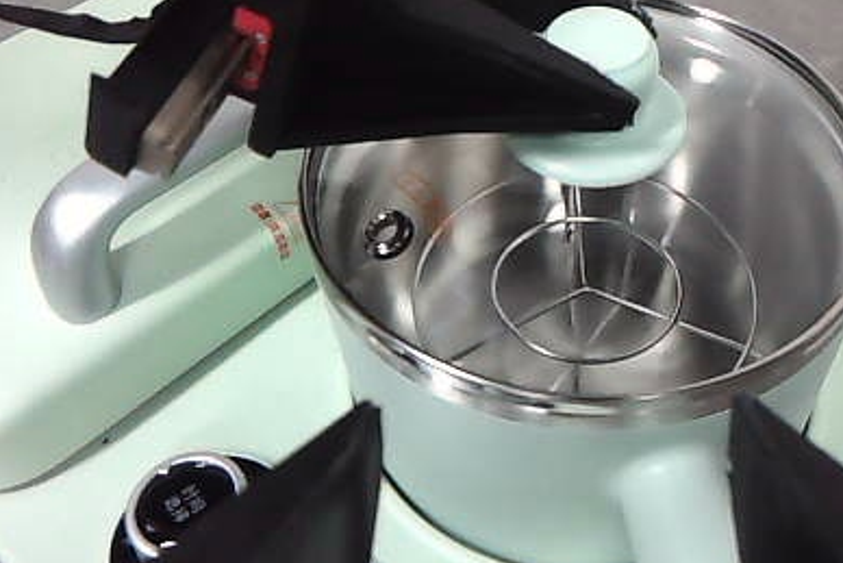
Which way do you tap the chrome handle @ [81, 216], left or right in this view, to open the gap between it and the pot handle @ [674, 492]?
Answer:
Left
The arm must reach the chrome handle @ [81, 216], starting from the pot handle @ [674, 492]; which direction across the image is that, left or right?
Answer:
Left
